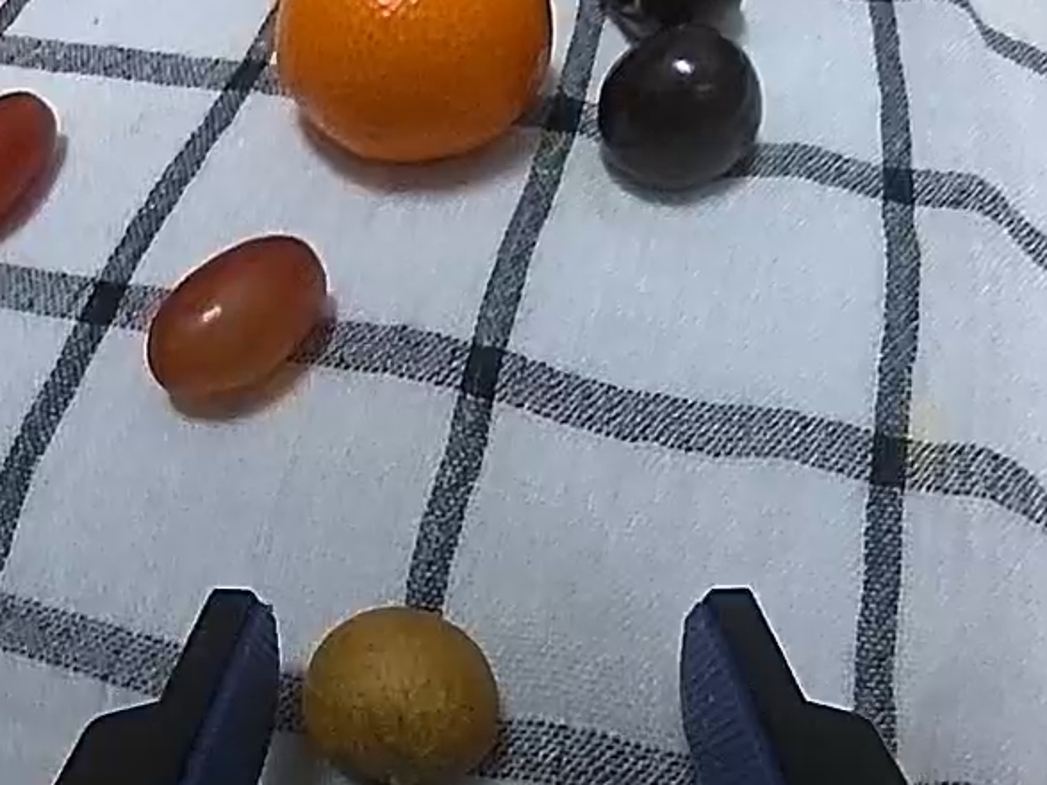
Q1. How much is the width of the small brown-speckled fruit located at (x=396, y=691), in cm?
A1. The small brown-speckled fruit located at (x=396, y=691): about 2.3 cm.

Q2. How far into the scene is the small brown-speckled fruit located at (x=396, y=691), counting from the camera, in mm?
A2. That's 120 mm.

